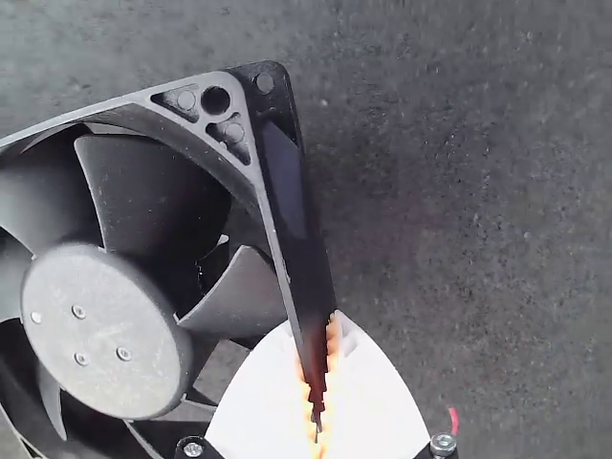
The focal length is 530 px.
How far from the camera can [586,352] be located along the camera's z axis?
170mm

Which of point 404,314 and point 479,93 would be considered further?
point 404,314

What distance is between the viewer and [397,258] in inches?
6.54

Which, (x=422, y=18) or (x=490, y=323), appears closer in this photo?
(x=422, y=18)

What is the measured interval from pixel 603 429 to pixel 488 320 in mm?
87

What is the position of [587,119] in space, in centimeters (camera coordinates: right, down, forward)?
(8.7, -3.9, 14.1)

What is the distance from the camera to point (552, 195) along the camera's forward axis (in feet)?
0.499

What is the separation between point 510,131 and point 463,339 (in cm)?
7.3

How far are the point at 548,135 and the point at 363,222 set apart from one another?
66 mm

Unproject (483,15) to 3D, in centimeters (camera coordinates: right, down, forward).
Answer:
(5.0, -6.6, 13.4)

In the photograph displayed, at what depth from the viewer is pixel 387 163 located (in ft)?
0.509

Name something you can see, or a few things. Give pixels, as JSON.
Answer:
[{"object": "cooling fan", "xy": [116, 306]}]

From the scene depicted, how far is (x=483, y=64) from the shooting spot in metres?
0.140

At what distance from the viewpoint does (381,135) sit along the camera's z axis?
0.500 feet

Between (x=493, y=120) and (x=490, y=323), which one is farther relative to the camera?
(x=490, y=323)

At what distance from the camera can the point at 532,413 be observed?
0.181 meters

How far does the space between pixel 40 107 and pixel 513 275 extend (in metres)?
0.175

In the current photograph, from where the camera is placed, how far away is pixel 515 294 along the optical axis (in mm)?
165
